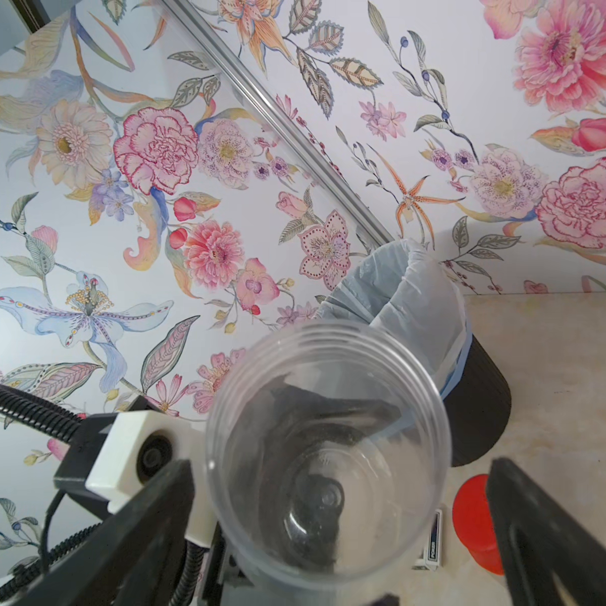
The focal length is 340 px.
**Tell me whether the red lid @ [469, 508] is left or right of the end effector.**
right

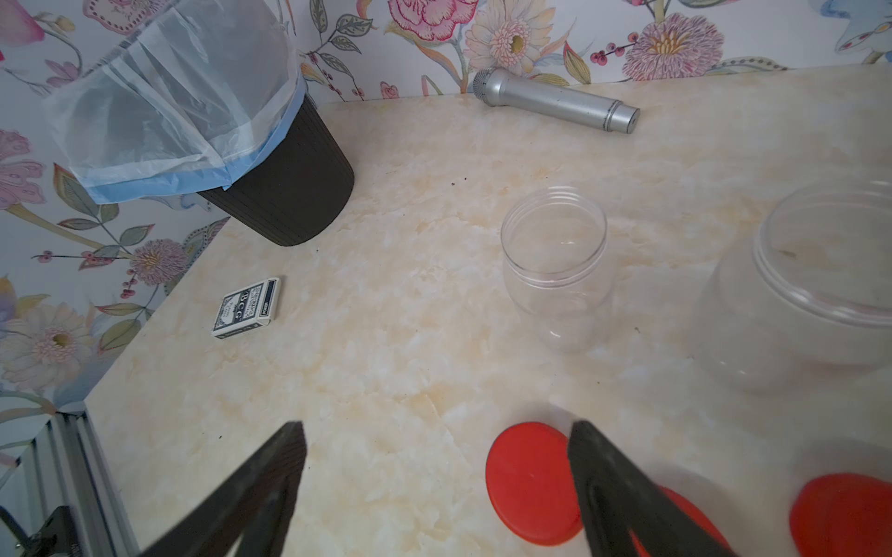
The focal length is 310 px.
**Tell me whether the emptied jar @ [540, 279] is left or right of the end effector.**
right

